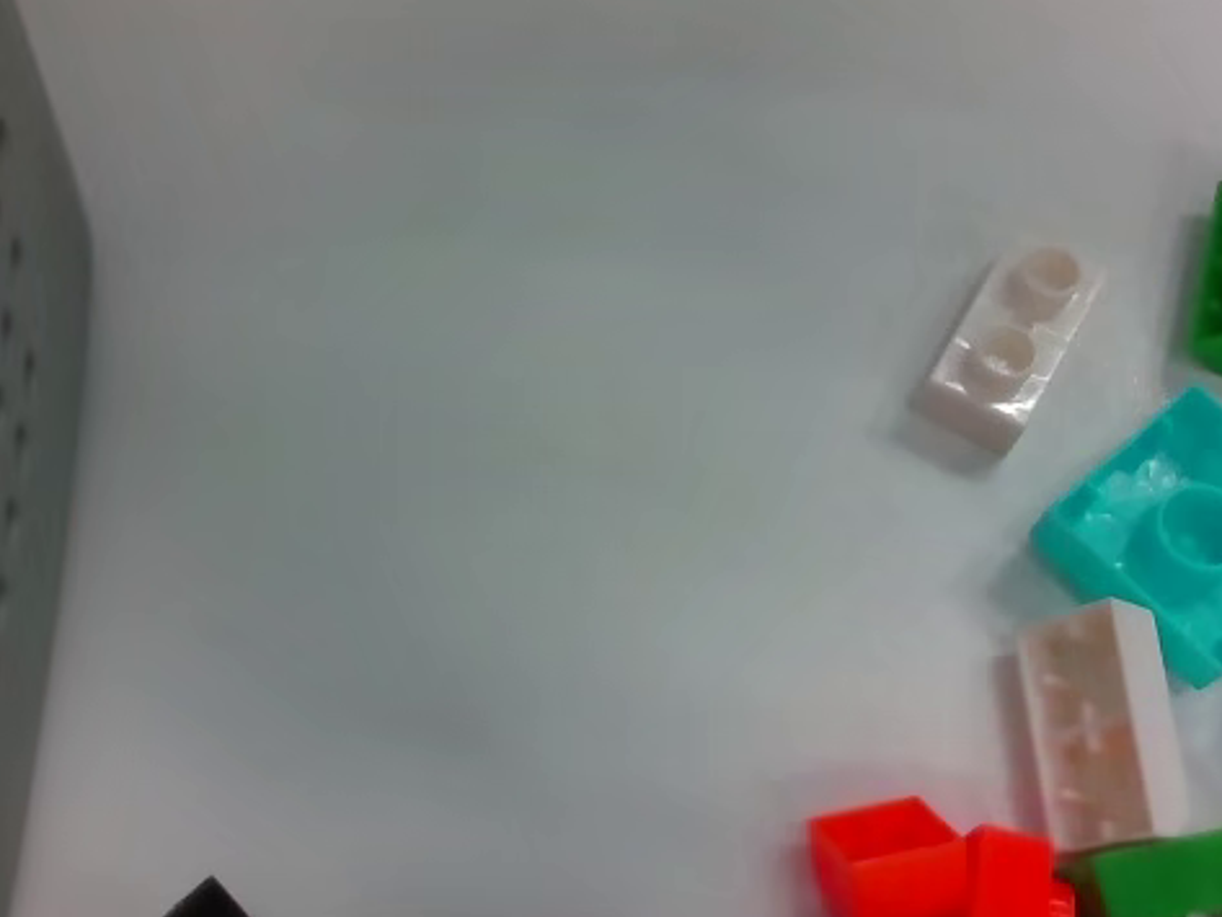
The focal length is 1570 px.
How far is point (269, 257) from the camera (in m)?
0.247
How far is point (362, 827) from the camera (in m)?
0.212
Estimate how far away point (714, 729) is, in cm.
21.7
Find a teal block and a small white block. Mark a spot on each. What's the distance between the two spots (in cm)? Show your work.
Teal block: pixel (1194, 528), depth ≈ 22.1 cm
Small white block: pixel (1091, 665), depth ≈ 21.0 cm
Difference in the image plane ≈ 2.6 cm
Depth difference = 22.1 − 21.0 = 1.1 cm
Distance = √(difference in the image plane² + depth difference²) = √(2.6² + 1.1²) = 2.8 cm
